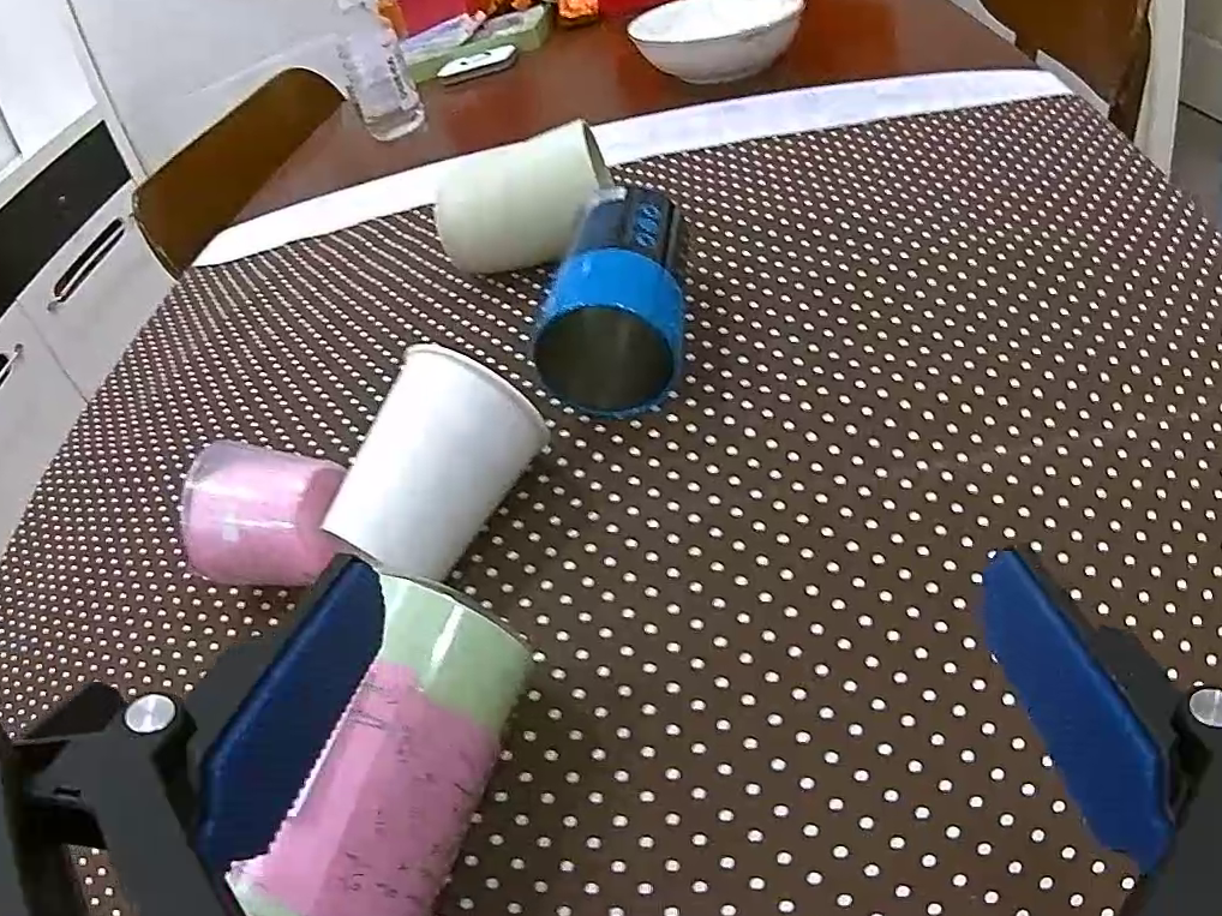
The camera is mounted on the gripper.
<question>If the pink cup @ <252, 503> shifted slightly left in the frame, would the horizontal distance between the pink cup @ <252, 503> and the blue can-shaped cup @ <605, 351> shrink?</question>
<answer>no</answer>
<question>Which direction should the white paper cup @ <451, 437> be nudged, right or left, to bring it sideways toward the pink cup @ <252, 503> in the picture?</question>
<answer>left</answer>
